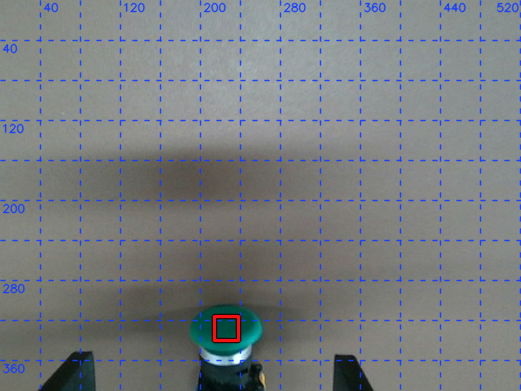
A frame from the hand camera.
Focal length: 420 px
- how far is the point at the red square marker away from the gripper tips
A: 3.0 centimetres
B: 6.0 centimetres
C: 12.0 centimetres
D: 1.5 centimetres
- B
